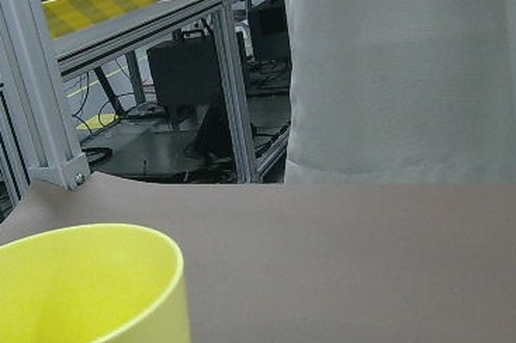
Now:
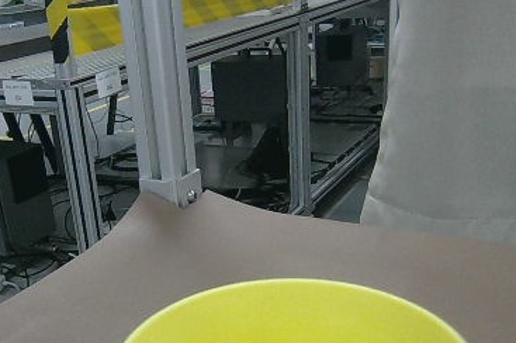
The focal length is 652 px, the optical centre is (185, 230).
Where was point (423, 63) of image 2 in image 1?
[318, 29]
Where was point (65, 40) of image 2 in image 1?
out of view
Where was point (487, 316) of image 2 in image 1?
[322, 248]
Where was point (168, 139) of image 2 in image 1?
[47, 129]
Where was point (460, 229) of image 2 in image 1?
[375, 181]
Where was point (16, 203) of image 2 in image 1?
out of view
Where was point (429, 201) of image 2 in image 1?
[343, 159]
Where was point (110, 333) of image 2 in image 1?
out of view
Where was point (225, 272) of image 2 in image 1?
hidden
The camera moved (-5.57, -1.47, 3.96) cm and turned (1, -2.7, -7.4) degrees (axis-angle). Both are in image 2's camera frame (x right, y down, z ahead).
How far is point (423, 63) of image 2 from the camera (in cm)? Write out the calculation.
Same point in image 1: (318, 29)
Lens distortion: small
Corrected for the turn = (318, 29) rotated by (-1, 2.7, 7.4) degrees = (374, 60)
Shift in x = 374 - 423 = -49 px
Pixels from centre = 374 - 185 = 189 px
Depth = (focal length × move right - pixels from centre × move ahead) / shift = (652 × (-5.57) - 189 × 3.96) / (-49) = (-3631.64 - 748.44) / (-49) = -4380.08 / (-49) = 89.4 cm
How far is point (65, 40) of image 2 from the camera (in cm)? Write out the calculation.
Same point in image 1: out of view, so can't triangulate
Depth ≈ 125.7 cm
